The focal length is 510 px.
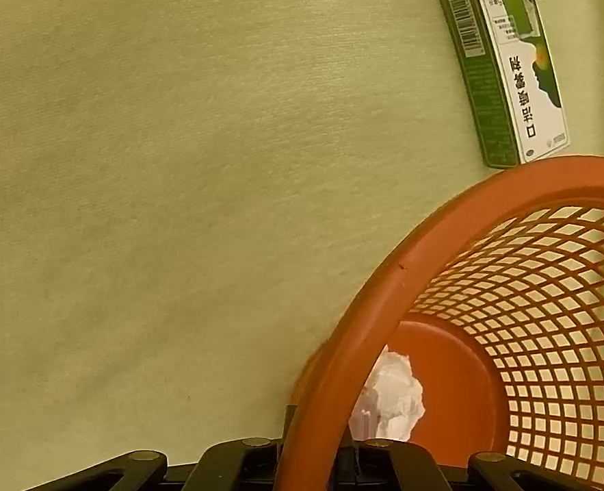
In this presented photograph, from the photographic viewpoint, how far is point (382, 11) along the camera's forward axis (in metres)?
0.250

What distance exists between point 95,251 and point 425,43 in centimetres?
20.3

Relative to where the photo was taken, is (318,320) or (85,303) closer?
(85,303)

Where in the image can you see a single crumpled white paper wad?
(394,396)

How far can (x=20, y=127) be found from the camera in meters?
0.185

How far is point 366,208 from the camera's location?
0.865 feet

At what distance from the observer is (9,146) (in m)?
0.184

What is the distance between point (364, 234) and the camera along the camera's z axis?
0.265 meters

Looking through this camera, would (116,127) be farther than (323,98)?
No

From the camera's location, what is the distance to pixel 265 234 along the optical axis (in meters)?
0.239

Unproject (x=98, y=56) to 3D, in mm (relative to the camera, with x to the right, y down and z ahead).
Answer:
(-86, -82, 194)

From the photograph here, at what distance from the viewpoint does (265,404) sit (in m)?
0.253

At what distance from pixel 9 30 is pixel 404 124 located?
202mm

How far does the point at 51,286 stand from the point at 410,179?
0.623ft

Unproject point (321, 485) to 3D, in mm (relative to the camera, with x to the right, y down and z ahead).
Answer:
(3, 42, 83)

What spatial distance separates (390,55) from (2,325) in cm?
22.9

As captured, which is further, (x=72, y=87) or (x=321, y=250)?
(x=321, y=250)

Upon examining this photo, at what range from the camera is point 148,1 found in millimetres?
199
